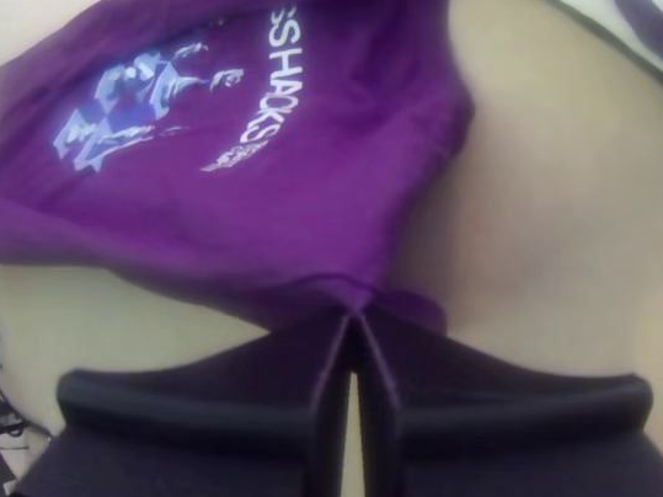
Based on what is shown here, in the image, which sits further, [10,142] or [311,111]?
[10,142]

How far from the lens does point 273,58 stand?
0.977ft

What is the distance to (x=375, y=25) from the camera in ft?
0.892

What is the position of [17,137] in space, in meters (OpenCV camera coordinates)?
(-0.360, -0.114, 0.371)

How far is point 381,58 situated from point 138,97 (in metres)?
0.219

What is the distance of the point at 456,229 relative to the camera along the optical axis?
26.4 centimetres

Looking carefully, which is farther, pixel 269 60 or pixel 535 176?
pixel 269 60

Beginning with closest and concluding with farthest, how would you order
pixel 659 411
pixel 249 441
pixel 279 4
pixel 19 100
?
1. pixel 249 441
2. pixel 659 411
3. pixel 279 4
4. pixel 19 100

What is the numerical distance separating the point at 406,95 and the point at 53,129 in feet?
1.186

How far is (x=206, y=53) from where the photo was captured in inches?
12.32

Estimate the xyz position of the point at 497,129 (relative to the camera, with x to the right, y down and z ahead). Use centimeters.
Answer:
(10.9, -7.7, 25.5)

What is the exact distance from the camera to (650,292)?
0.719 ft

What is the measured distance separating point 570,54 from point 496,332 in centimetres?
19.8

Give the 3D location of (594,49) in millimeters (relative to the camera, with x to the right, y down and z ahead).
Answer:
(184, -136, 229)

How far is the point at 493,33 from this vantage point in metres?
0.254

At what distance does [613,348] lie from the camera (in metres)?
0.227

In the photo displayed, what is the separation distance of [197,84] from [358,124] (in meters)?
0.148

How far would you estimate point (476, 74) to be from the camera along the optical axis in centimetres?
25.9

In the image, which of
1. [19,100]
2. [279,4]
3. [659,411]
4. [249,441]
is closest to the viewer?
[249,441]

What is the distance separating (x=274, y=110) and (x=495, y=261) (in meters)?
0.180

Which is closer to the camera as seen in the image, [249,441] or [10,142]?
[249,441]

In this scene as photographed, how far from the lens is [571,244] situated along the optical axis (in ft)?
0.784

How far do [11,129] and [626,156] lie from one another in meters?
0.592
